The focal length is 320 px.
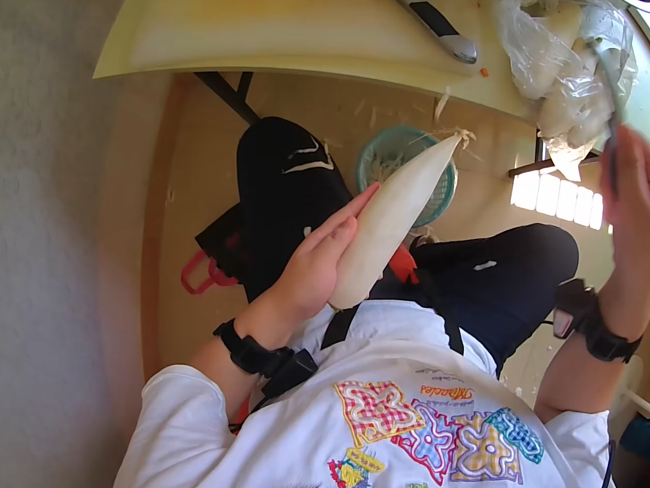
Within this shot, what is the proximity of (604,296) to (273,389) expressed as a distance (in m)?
0.358

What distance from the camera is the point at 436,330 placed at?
36.2cm

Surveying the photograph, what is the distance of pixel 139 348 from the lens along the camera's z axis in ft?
3.188

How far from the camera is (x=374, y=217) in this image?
0.293 meters

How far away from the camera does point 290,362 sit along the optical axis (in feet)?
1.073

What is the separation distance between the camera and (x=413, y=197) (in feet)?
0.951

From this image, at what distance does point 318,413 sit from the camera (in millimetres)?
216

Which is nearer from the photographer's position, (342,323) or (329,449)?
(329,449)

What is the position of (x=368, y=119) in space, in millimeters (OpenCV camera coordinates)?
(146, -425, 1007)

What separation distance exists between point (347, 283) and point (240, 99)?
76.5 cm

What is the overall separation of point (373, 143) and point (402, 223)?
54.1cm

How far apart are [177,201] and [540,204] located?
4.590 feet

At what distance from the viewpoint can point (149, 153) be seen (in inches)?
37.85

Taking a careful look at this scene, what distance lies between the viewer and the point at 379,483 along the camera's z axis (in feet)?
0.549

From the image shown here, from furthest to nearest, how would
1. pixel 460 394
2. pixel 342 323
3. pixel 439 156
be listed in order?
pixel 342 323
pixel 439 156
pixel 460 394

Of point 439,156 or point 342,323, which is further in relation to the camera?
point 342,323

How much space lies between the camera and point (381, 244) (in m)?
0.296

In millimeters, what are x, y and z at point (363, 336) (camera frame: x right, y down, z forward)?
(45, 109, 359)

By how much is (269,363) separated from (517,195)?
3.550 ft

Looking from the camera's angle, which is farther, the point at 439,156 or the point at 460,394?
the point at 439,156

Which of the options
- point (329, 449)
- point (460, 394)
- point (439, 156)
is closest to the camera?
point (329, 449)

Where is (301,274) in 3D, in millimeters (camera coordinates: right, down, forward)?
(-22, 28, 290)

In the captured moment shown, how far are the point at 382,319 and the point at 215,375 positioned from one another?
0.206 m
